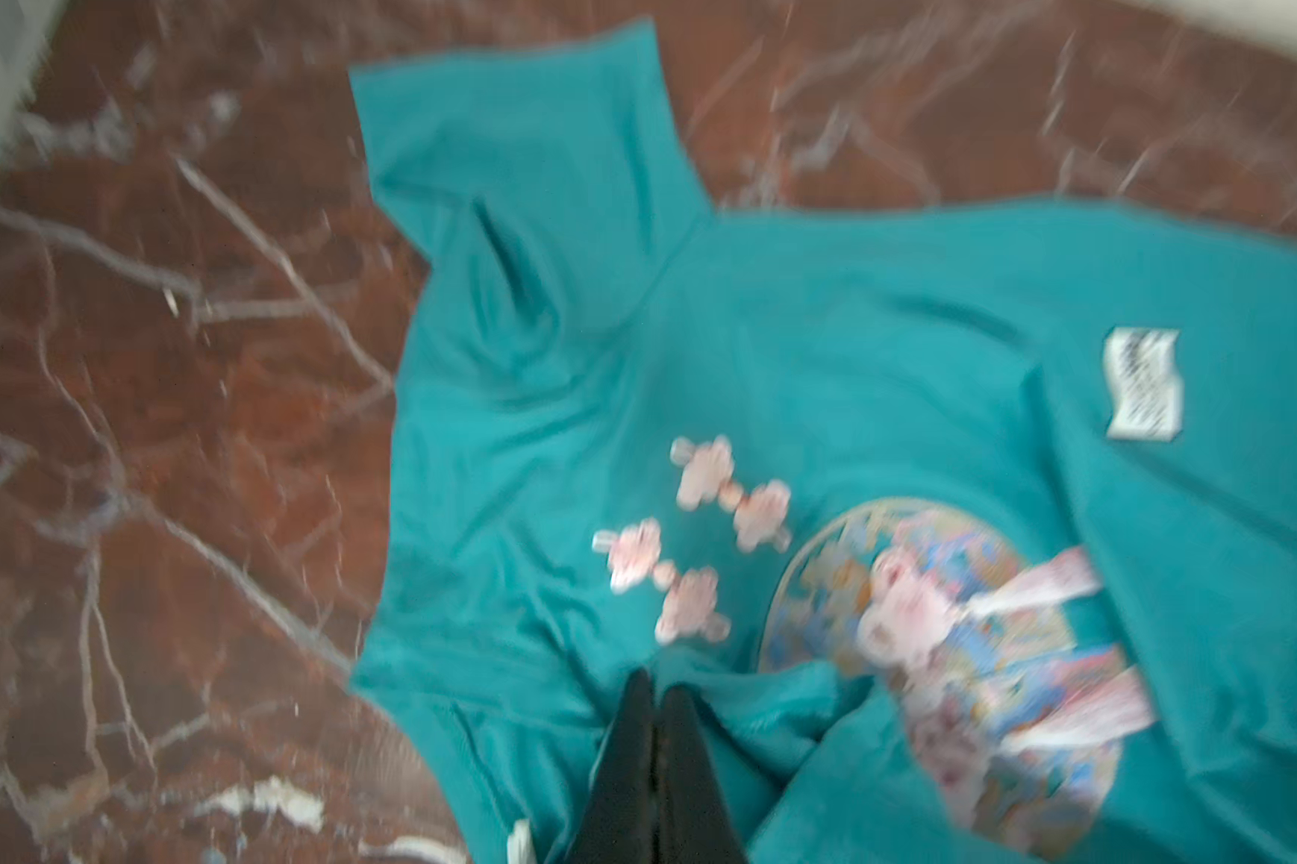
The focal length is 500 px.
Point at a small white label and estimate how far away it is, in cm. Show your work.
Position in the image: (1139, 358)
Edge pixels: (1143, 329), (1143, 439)
Span in the image = 439 - 329 = 110 px
Physical span ≈ 5.0 cm
Distance from the camera = focal length × physical span / span in the image = 500 × 5.0 / 110 = 22.7 cm
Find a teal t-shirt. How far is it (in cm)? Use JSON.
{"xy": [886, 349], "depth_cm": 23.9}
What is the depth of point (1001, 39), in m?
0.254
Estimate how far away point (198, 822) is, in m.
0.215
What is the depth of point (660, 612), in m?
0.227
